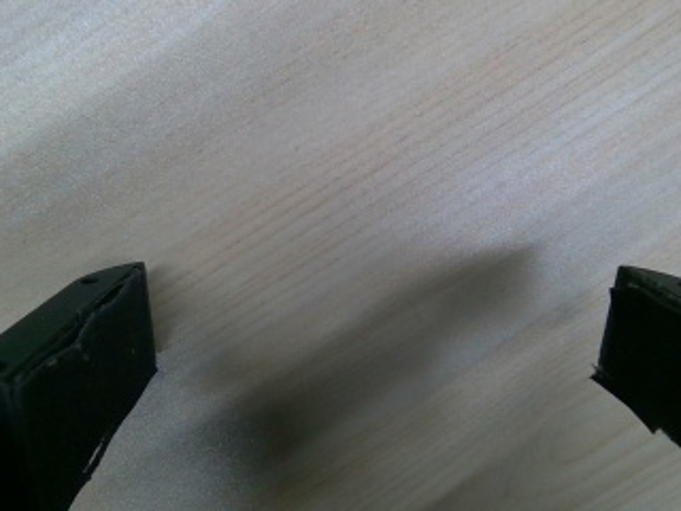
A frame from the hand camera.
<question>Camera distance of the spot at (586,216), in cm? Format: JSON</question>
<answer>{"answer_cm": 10.8}</answer>
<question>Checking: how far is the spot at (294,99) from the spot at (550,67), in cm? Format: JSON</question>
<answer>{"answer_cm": 5.6}</answer>
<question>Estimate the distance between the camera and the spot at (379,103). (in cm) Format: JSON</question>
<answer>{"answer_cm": 9.7}</answer>
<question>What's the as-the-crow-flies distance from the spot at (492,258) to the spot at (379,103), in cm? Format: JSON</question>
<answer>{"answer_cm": 4.4}</answer>
